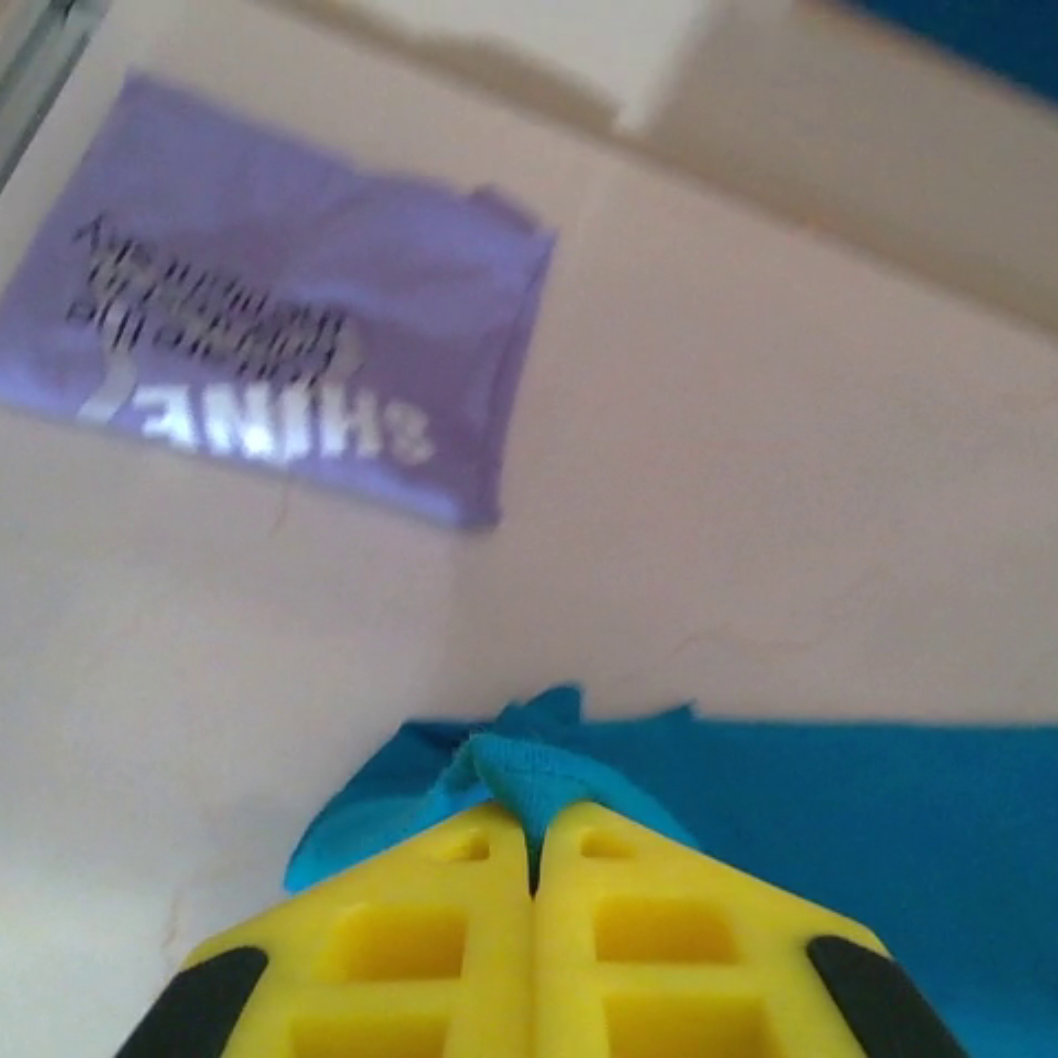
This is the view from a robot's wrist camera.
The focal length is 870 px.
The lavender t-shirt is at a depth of 41.7 centimeters.
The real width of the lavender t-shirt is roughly 23.7 centimeters.
